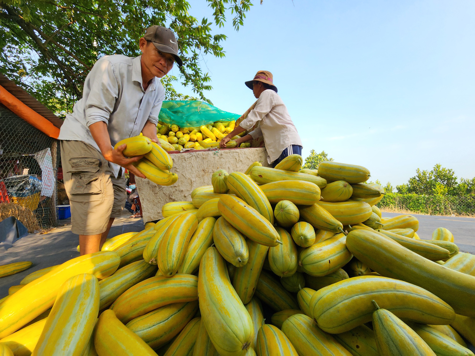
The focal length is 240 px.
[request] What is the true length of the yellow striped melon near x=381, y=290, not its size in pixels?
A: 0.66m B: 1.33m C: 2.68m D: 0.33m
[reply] D
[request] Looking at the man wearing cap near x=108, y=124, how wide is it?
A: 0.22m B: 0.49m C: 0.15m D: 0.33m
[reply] B
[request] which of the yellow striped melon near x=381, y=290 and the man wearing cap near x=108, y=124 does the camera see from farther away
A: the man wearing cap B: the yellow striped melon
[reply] A
